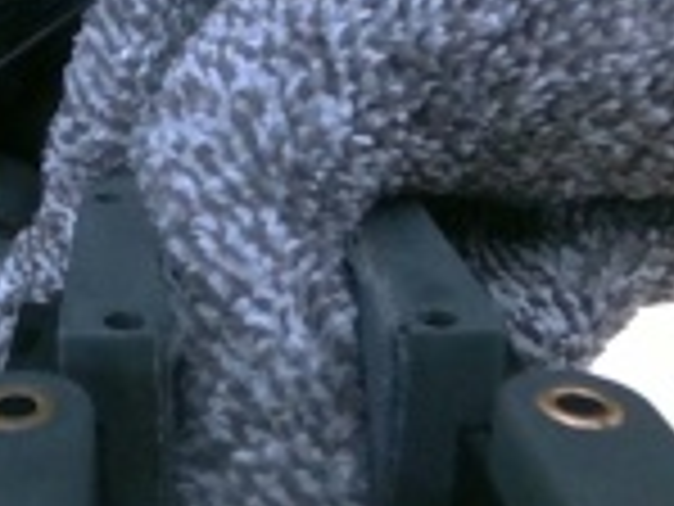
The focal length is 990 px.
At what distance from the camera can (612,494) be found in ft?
0.210

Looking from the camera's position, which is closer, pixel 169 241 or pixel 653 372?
pixel 169 241

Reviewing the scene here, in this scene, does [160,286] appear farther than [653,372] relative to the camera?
No

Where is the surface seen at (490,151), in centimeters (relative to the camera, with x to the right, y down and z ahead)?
(1.3, -0.9, 8.9)

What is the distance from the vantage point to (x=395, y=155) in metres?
0.087

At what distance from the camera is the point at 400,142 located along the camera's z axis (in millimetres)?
87

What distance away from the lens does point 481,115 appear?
0.283ft

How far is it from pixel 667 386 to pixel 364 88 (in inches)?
6.47

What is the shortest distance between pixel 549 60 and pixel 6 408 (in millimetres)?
51

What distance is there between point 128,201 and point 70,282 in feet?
0.051

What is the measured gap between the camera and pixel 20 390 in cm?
6.7

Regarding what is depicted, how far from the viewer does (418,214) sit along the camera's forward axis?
92 millimetres

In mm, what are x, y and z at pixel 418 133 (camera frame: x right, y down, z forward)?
(7, -10, 86)

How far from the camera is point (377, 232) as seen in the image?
8.9 centimetres

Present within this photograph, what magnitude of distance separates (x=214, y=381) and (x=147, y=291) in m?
0.012

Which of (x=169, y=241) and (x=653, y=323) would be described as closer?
(x=169, y=241)

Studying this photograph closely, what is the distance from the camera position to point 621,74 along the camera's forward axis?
0.277 ft

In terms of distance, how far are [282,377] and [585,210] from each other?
3.9 centimetres

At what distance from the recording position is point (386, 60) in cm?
8.3

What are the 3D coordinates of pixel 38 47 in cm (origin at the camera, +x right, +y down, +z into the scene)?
(-3.8, -2.6, 11.8)

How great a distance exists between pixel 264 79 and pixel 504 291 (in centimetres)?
3.3
